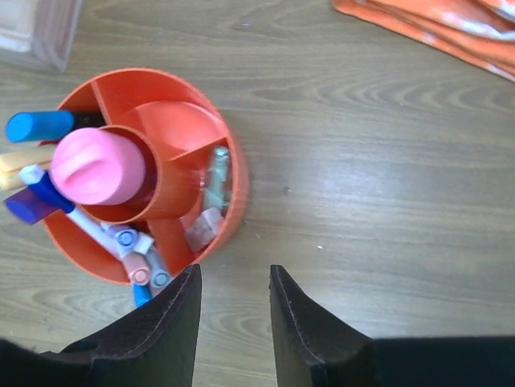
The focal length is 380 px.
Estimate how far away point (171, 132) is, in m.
0.33
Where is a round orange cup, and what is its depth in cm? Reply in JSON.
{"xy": [152, 107], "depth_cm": 32.5}
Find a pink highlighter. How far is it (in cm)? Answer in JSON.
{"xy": [98, 168], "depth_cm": 19.8}
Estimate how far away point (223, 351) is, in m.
0.36
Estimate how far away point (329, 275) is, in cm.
33.9
